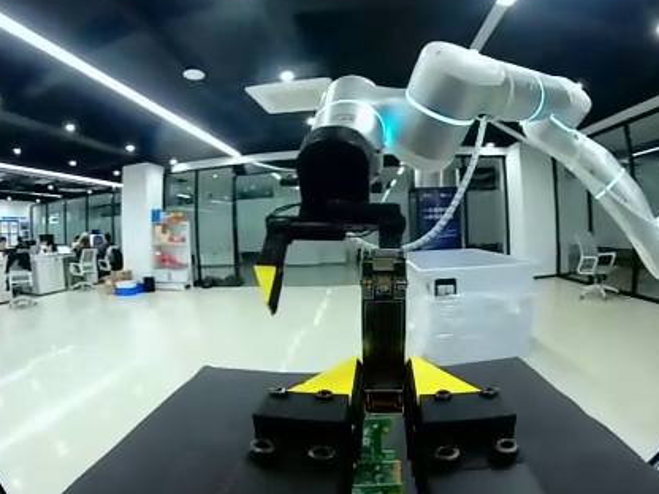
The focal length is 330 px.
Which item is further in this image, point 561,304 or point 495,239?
point 495,239

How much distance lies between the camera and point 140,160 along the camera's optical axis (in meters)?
5.550

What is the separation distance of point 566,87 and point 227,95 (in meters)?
3.913

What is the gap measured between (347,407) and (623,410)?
2114 mm

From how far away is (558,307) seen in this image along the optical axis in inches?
130.75

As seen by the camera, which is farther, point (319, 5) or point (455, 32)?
point (455, 32)

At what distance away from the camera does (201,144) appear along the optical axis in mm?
5337

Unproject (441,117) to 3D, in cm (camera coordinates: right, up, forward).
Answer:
(13.9, 16.8, 39.0)

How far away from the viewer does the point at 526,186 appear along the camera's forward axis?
4.548m

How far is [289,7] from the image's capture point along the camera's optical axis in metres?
2.093

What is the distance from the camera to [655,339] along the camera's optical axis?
180.0cm

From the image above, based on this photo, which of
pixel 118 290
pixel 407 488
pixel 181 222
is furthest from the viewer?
pixel 181 222

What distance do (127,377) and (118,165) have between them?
5050 mm

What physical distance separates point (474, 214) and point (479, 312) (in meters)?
3.416

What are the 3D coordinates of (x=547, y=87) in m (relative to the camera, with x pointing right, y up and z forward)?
(0.363, 0.278, 0.435)

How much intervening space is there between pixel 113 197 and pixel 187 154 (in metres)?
1.912

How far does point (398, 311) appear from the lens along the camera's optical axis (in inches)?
4.58

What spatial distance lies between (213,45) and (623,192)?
318.8 centimetres

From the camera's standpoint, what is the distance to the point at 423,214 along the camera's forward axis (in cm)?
477.0

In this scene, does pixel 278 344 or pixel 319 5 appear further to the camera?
pixel 278 344

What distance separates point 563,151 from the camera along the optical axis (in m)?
0.526

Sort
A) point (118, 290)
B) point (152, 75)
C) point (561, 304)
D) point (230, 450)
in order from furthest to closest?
point (118, 290), point (561, 304), point (152, 75), point (230, 450)

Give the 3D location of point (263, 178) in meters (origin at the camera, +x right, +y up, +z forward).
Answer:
(-1.206, 1.214, 5.847)
